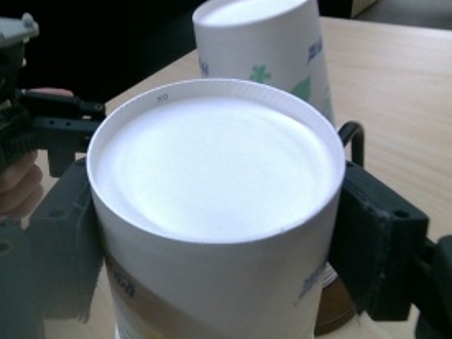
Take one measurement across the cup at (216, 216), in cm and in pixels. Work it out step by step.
Actual size ≈ 4.8 cm
Endpoints: (97, 216), (334, 216)
Apparent size = 334 − 97 = 237 px
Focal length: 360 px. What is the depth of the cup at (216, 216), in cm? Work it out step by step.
Distance = focal length × actual size / apparent size = 360 × 4.8 / 237 = 7.3 cm
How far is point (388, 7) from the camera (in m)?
1.943
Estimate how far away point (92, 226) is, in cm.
7.8
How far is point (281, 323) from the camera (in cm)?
7.6
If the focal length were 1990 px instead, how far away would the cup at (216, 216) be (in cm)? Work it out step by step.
Distance = focal length × actual size / apparent size = 1990 × 4.8 / 237 = 40.3 cm
